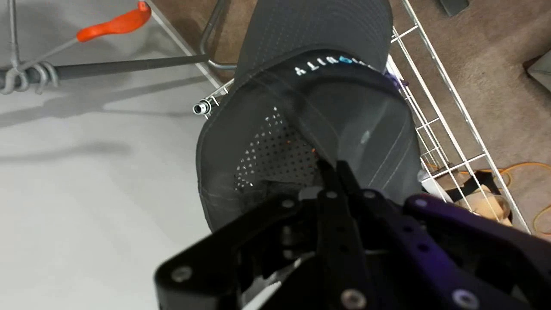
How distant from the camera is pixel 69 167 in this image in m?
0.692

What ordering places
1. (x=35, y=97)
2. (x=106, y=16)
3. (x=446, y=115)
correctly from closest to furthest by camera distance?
(x=35, y=97), (x=106, y=16), (x=446, y=115)

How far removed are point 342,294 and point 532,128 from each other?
1.673 m

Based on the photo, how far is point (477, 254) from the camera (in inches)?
4.10

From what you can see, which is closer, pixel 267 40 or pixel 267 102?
pixel 267 102

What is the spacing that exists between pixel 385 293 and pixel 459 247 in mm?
44

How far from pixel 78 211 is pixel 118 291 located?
0.602ft

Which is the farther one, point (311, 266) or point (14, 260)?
point (14, 260)

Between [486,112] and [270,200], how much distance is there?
1567 millimetres

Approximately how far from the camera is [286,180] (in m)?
0.173

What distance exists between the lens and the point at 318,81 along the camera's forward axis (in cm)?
17.9

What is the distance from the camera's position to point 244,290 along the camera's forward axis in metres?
0.097

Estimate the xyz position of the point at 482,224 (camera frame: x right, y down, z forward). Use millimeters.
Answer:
(70, 24, 107)

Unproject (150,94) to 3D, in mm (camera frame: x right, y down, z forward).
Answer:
(-434, -209, 1073)

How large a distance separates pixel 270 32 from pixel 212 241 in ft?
0.527

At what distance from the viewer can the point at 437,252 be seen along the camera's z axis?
8.7 cm

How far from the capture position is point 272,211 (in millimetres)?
116

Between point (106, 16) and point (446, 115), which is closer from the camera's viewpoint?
point (106, 16)

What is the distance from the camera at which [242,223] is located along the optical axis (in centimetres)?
10.9

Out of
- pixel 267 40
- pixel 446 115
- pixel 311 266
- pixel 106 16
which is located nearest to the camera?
pixel 311 266

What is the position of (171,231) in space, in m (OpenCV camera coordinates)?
(-0.272, 0.196, 0.814)

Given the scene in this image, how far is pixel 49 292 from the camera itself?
53.9cm

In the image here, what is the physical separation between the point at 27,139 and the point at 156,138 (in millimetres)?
345
